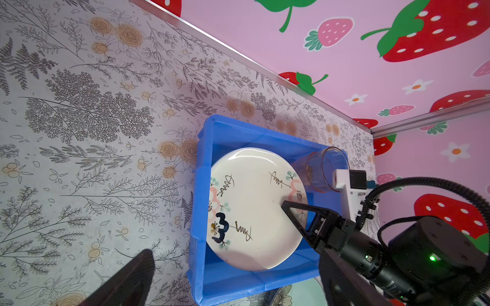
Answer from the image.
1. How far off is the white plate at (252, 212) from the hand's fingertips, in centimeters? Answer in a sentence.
The white plate at (252, 212) is located 22.8 cm from the end effector's fingertips.
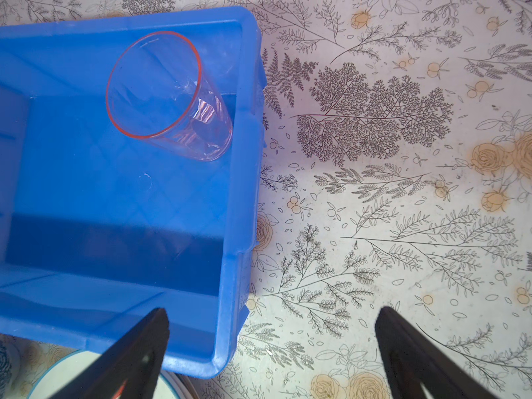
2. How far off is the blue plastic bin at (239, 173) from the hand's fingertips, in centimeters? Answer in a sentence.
The blue plastic bin at (239, 173) is located 9.0 cm from the end effector's fingertips.
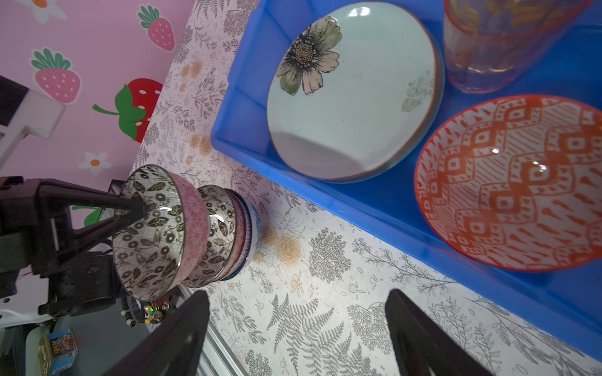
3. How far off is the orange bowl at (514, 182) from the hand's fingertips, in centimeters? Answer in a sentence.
The orange bowl at (514, 182) is located 21.4 cm from the end effector's fingertips.
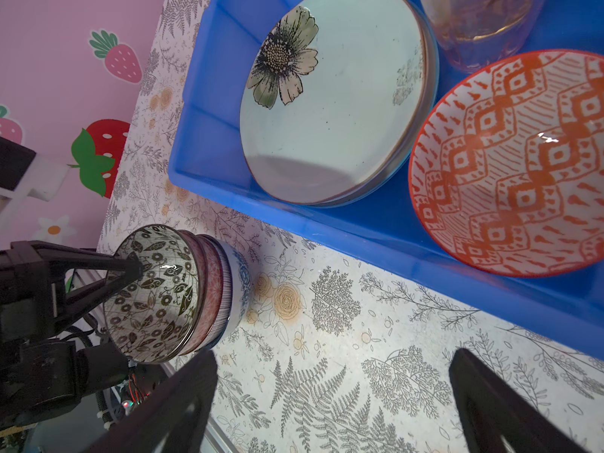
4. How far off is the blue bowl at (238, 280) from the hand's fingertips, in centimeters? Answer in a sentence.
The blue bowl at (238, 280) is located 19.4 cm from the end effector's fingertips.
